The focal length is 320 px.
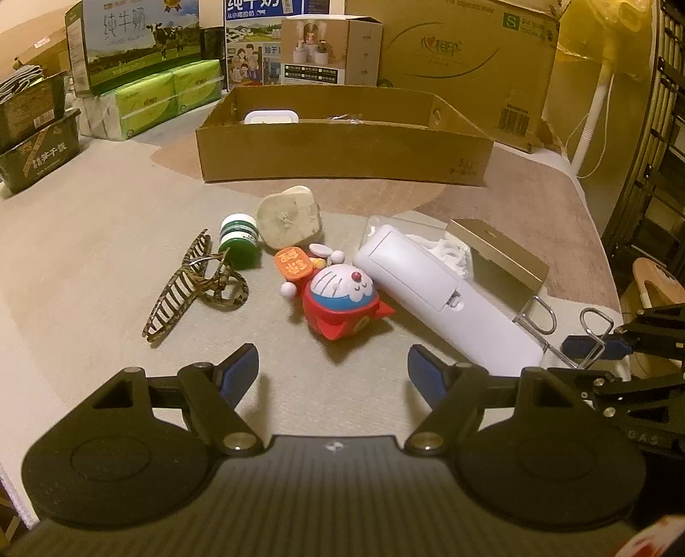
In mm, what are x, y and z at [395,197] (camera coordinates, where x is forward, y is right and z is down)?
(326, 64, -77)

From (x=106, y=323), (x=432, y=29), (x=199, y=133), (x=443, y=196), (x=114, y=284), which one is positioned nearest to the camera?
(x=106, y=323)

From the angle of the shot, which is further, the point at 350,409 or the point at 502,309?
the point at 502,309

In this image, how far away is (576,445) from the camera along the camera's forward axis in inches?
1.84

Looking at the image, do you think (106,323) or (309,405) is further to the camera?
(106,323)

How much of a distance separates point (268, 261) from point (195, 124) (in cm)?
38.9

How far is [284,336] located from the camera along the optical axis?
19.9 centimetres

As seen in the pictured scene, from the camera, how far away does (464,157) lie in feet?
1.099

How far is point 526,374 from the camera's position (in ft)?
0.270

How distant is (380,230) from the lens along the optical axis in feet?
0.658

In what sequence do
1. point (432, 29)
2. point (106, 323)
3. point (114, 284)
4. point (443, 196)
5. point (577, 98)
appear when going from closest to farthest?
point (106, 323) < point (114, 284) < point (443, 196) < point (432, 29) < point (577, 98)

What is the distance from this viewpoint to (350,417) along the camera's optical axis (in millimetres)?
163

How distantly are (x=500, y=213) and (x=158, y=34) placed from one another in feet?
2.226

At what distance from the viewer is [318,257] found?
202mm

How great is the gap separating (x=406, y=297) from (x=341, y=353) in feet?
0.173

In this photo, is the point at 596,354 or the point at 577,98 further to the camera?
the point at 577,98

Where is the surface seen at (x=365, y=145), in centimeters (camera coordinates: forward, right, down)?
(31.6, 3.3, -13.2)

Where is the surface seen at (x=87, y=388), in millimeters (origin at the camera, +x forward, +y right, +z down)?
(152, -161, 77)

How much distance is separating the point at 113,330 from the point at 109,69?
1.697ft

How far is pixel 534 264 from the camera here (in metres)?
0.223

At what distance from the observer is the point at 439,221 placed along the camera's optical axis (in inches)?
11.97

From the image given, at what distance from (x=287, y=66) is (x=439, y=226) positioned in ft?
1.327

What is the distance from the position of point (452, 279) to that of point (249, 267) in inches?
5.84
